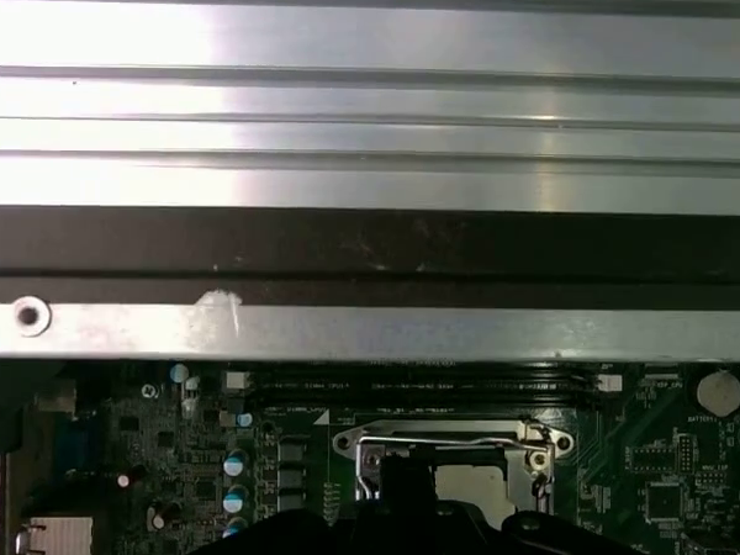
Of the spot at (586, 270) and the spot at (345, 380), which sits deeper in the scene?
From the camera's viewpoint, the farther of the spot at (586, 270) and the spot at (345, 380) is the spot at (345, 380).
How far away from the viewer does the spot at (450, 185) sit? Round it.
In this image, the depth of the spot at (450, 185) is roughly 9 inches.
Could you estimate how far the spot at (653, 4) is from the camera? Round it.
Relative to the camera, the spot at (653, 4) sits at a depth of 9 inches.
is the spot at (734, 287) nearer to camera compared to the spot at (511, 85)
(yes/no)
yes
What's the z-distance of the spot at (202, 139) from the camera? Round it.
The distance from the camera to the spot at (202, 139) is 9 inches.
